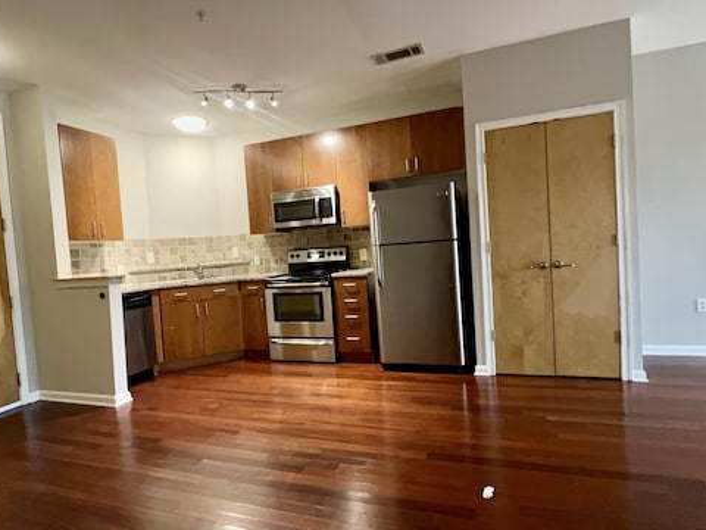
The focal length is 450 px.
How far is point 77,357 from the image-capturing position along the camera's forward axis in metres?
3.47

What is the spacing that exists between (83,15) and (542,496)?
3.32 m

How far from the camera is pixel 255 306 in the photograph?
15.4 feet

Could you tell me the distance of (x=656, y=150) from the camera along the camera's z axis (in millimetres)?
3993

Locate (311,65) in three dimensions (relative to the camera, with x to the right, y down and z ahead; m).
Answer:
(-0.32, -1.51, 3.42)

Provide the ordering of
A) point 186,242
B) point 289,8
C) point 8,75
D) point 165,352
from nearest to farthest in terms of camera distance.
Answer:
point 289,8 < point 8,75 < point 165,352 < point 186,242

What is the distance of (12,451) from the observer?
2587 mm

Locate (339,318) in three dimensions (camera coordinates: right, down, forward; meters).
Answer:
(-0.14, 0.52, 4.39)

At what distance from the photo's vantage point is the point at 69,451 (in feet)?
8.40

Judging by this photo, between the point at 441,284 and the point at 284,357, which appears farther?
the point at 284,357

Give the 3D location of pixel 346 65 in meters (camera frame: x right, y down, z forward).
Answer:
(-0.06, -1.53, 3.48)

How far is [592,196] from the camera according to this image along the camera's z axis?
11.0ft

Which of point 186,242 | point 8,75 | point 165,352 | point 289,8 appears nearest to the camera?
point 289,8

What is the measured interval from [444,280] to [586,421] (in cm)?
149

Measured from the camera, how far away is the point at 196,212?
5.21 metres

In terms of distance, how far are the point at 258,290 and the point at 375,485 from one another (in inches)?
116

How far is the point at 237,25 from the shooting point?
8.89 feet

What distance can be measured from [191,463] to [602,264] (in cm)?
302

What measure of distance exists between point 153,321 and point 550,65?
392 centimetres

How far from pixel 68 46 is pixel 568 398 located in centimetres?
396

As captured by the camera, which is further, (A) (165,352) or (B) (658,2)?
(A) (165,352)

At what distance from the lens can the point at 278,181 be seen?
4837mm
